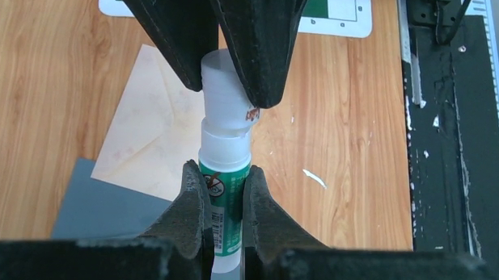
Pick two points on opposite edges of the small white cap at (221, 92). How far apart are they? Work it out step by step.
Real size ~ 2.5 cm
Opposite edges: (203, 58), (241, 128)
Size in pixels = sqrt((241 - 203)**2 + (128 - 58)**2) = 80 px
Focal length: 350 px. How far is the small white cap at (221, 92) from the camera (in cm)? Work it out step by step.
Depth = focal length * real size / size in pixels = 350 * 2.5 / 80 = 10.9 cm
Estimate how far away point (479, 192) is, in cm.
40.1
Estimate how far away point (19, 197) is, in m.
0.354
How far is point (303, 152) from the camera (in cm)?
39.5
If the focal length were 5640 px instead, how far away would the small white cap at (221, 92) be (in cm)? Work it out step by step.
Depth = focal length * real size / size in pixels = 5640 * 2.5 / 80 = 176.2 cm
